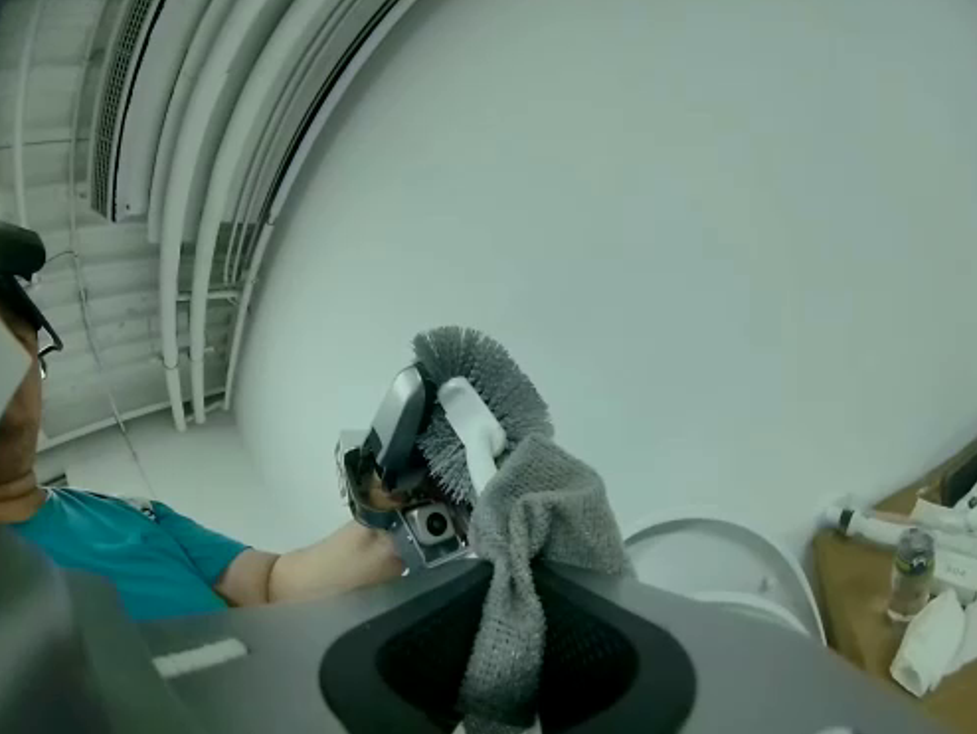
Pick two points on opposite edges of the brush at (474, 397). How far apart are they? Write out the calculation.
True size ≈ 8.3 cm
Edges: (418, 441), (515, 365)
Size in the image = √((515 − 418)² + (441 − 365)²) = 123 px
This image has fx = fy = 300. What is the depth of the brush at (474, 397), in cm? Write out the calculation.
Depth = focal length × true size ÷ size in the image = 300 × 8.3 ÷ 123 = 20.2 cm
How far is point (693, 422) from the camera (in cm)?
54.7
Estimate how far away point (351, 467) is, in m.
0.234
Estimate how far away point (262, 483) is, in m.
1.712
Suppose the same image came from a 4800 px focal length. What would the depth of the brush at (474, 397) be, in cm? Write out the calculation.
Depth = focal length × true size ÷ size in the image = 4800 × 8.3 ÷ 123 = 323.9 cm
